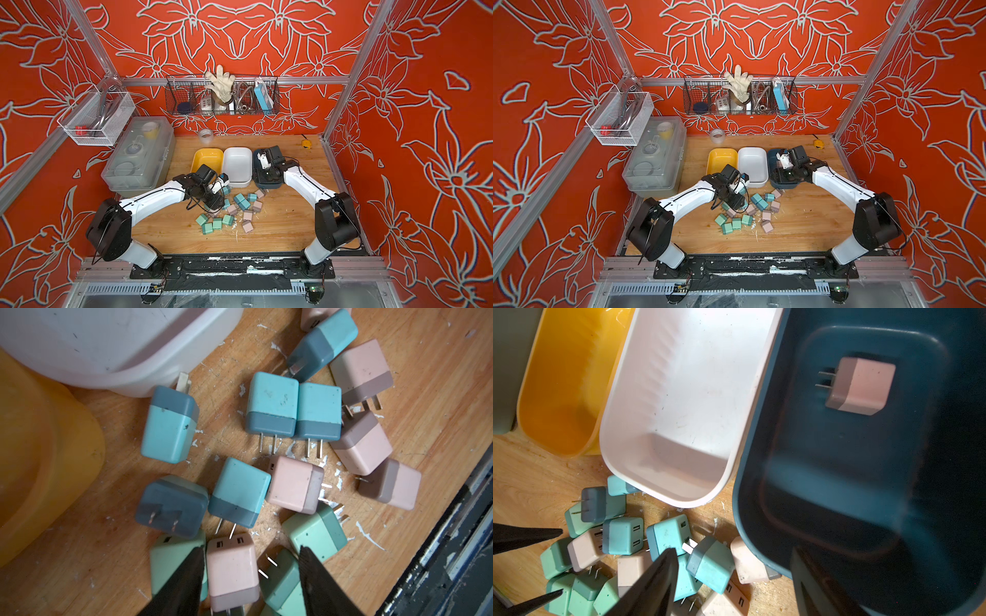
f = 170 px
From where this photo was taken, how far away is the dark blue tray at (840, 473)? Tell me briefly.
Somewhere near 0.182 m.
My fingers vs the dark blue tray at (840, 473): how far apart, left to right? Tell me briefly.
Roughly 0.110 m right for the dark blue tray at (840, 473).
